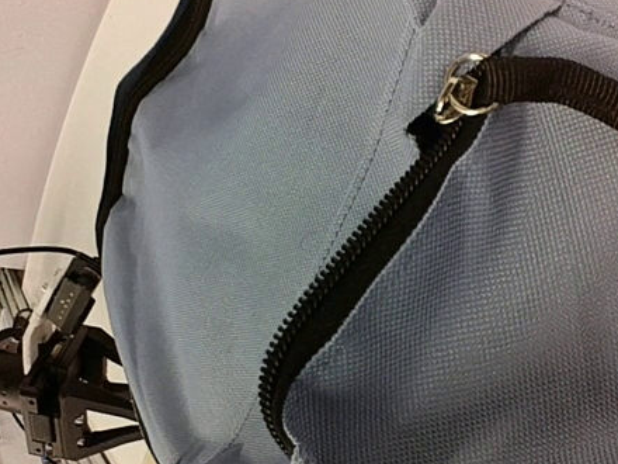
Estimate the camera's range to the point at <259, 310>.
approx. 6.9 in
how far is it the point at <344, 384> to the point at <583, 45>
approx. 5.0 in
If I'm looking through this camera, how far away is the point at <309, 220>?
approx. 6.6 in
From where this photo was taken, how far away is the point at <344, 384>?
approx. 5.1 in
How far away does the point at <97, 437> sit from the point where this was shot?
approx. 12.0 in
Looking at this photo, what's the depth of the point at <583, 45>?
approx. 5.0 in
Compute the depth of the point at <510, 305> in camera coordinates.
approx. 4.8 in
